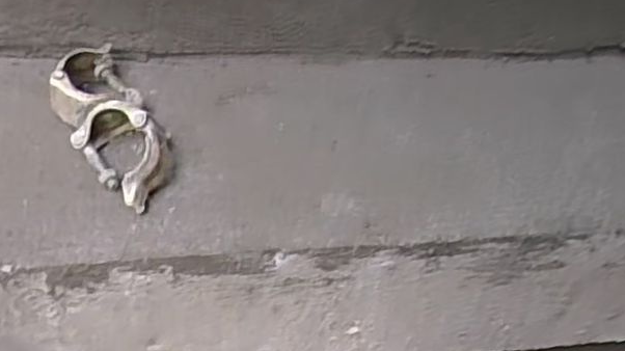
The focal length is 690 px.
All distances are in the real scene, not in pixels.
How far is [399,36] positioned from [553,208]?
0.252m

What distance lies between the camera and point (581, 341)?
79.9 cm

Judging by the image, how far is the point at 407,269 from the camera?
68.0 centimetres

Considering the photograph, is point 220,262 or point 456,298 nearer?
point 220,262

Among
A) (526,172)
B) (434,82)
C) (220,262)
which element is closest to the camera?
(220,262)

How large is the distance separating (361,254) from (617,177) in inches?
11.10

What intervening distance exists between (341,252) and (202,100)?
223 mm

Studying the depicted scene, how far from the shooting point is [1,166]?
658 millimetres

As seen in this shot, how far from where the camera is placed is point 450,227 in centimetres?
66.5

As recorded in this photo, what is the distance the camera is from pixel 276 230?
650 millimetres

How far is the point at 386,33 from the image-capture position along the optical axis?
30.20 inches

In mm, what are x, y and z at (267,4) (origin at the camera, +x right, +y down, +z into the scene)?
(-48, -182, 732)

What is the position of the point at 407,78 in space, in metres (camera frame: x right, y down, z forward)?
(0.108, -0.110, 0.777)

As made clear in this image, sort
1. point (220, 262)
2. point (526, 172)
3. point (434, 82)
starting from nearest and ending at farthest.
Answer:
point (220, 262)
point (526, 172)
point (434, 82)

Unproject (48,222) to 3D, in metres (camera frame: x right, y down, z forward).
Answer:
(-0.244, 0.044, 0.633)

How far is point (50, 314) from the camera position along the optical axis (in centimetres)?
65.1

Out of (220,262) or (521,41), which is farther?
(521,41)

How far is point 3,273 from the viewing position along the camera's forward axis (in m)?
0.611

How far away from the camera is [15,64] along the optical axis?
722 mm

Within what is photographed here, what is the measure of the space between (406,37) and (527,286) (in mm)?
301

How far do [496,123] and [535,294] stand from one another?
188mm

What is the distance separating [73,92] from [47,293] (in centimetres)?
19.0
